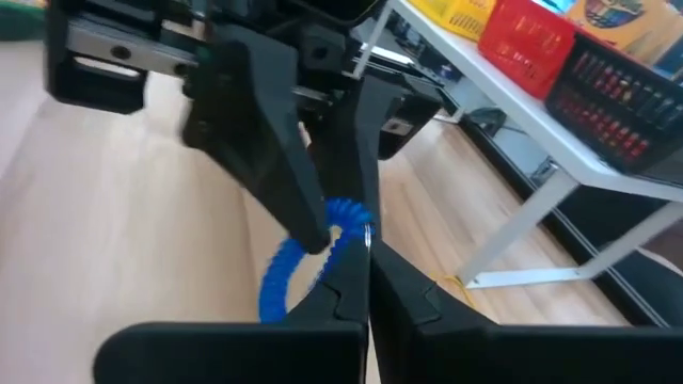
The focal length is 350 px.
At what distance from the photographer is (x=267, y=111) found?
12.3cm

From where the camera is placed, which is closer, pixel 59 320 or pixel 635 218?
pixel 59 320

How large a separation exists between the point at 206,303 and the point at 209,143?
9.7cm

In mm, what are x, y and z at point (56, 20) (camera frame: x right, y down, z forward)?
(-89, -54, 107)

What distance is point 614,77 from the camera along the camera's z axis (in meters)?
0.221

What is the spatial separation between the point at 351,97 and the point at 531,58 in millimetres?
223

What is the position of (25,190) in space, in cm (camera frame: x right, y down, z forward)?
(-18.1, -0.2, 19.8)

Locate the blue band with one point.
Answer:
(310,256)

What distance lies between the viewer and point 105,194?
0.711 ft

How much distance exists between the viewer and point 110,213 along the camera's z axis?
0.209m

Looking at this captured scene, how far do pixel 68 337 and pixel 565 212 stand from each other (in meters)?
0.514

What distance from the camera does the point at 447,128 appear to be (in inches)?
21.93

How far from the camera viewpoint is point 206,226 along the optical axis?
231 millimetres

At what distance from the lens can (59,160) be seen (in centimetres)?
22.1

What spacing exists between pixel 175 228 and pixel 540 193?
245mm

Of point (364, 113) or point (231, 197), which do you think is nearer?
point (364, 113)

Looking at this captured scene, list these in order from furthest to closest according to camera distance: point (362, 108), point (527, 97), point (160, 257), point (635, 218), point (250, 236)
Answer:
point (635, 218)
point (527, 97)
point (250, 236)
point (160, 257)
point (362, 108)

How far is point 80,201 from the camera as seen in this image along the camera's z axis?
20.7cm
